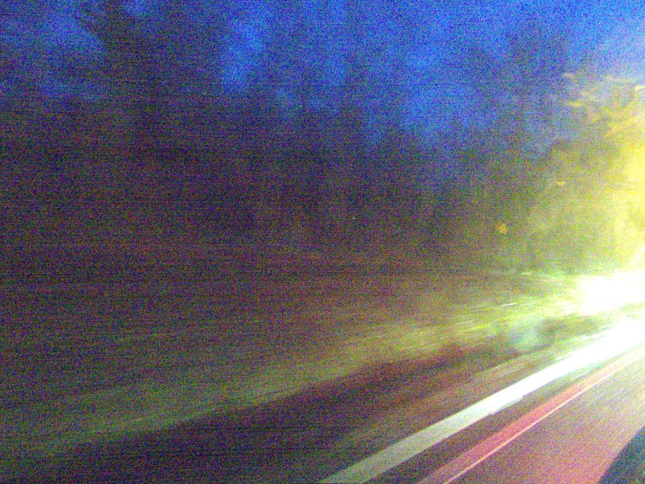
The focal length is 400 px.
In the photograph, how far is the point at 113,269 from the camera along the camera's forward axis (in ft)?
15.6

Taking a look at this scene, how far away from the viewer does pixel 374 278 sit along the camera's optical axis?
6821 millimetres

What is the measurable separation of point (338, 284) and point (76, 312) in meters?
3.35

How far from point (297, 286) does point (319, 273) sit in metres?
1.11

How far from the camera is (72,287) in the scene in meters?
4.04

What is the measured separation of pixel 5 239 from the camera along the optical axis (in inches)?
193

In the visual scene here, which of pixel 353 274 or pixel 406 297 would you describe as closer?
pixel 406 297

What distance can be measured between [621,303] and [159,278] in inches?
423

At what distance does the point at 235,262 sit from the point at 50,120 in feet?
10.0

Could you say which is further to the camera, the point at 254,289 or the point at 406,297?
the point at 406,297

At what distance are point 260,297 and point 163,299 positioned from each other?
1.13 metres

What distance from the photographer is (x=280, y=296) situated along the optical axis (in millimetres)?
5156

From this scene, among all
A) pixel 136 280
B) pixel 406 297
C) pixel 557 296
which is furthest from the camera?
pixel 557 296

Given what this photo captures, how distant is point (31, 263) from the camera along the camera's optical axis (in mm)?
4421

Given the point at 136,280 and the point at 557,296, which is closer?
the point at 136,280

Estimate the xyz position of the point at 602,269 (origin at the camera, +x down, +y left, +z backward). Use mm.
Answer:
(1138, -12075, -17193)

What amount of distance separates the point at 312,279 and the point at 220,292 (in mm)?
1566

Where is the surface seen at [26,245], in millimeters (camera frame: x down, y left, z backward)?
(44, 3565, -4852)

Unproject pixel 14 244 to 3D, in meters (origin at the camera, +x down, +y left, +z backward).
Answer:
(0.03, 3.68, -4.81)

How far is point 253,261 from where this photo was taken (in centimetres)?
668

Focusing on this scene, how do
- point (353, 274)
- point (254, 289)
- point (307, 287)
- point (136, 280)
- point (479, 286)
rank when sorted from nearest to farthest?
1. point (136, 280)
2. point (254, 289)
3. point (307, 287)
4. point (353, 274)
5. point (479, 286)

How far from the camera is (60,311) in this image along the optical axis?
373 centimetres

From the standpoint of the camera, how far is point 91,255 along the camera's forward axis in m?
5.20
